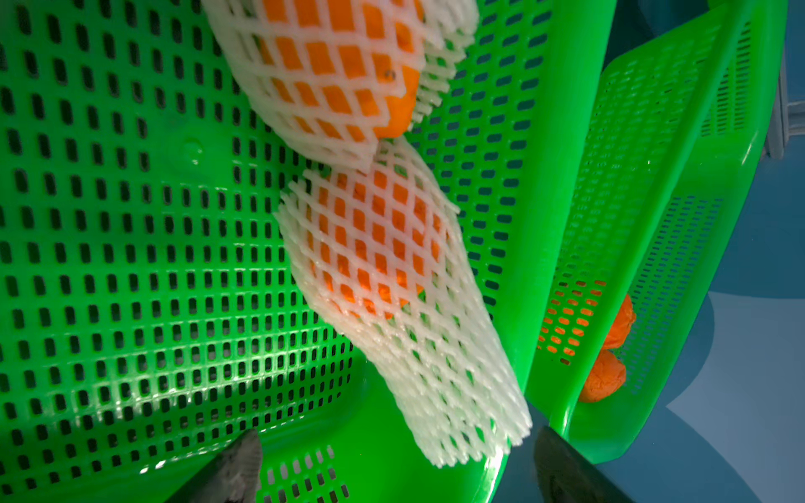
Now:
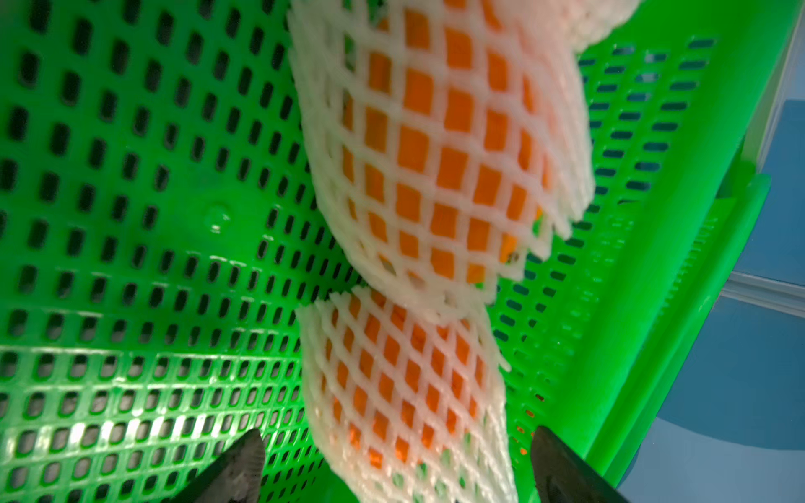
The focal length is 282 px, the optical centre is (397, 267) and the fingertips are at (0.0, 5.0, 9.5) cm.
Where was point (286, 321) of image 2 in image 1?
[277, 235]
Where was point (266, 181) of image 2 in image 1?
[221, 114]
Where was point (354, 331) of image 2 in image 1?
[327, 215]
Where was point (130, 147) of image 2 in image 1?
[113, 108]
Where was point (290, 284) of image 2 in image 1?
[270, 201]
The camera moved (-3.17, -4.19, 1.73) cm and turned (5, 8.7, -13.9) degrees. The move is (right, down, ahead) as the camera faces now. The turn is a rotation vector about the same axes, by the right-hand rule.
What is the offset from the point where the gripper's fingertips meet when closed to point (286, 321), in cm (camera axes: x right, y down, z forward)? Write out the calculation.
Match in image 1: (277, 235)
Lens distortion: small
With the camera's turn undone = (277, 235) rotated by (-5, -8.7, 13.9) degrees = (234, 223)
Parallax in y = 223 − 321 = -98 px
Pixels from centre = 223 − 267 = -44 px
Depth = (focal length × move down − pixels from centre × move ahead) ÷ parallax = (282 × (-4.19) − (-44) × 1.73) ÷ (-98) = (-1181.58 − (-76.12)) ÷ (-98) = -1105.46 ÷ (-98) = 11.3 cm
Right of the camera = (x − centre x) × depth ÷ focal length = (286 − 397) × 11.3 ÷ 282 = -4.4 cm
Down from the camera = (y − centre y) × depth ÷ focal length = (321 − 267) × 11.3 ÷ 282 = 2.2 cm
From the fingertips = (right, down, depth) − fingertips = (-4.4, 2.2, 11.3) − (0.0, 5.0, 9.5) = (-4.4, -2.8, 1.8) cm
Between the fingers? no
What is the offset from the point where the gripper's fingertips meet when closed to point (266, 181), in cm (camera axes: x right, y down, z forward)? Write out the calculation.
Match in image 1: (221, 114)
Lens distortion: small
With the camera's turn undone = (221, 114) rotated by (-5, -8.7, 13.9) degrees = (210, 87)
Parallax in y = 87 − 181 = -94 px
Pixels from centre = 87 − 267 = -180 px
Depth = (focal length × move down − pixels from centre × move ahead) ÷ parallax = (282 × (-4.19) − (-180) × 1.73) ÷ (-94) = (-1181.58 − (-311.4)) ÷ (-94) = -870.18 ÷ (-94) = 9.3 cm
Right of the camera = (x − centre x) × depth ÷ focal length = (266 − 397) × 9.3 ÷ 282 = -4.3 cm
Down from the camera = (y − centre y) × depth ÷ focal length = (181 − 267) × 9.3 ÷ 282 = -2.8 cm
From the fingertips = (right, down, depth) − fingertips = (-4.3, -2.8, 9.3) − (0.0, 5.0, 9.5) = (-4.3, -7.8, -0.2) cm
Between the fingers? no
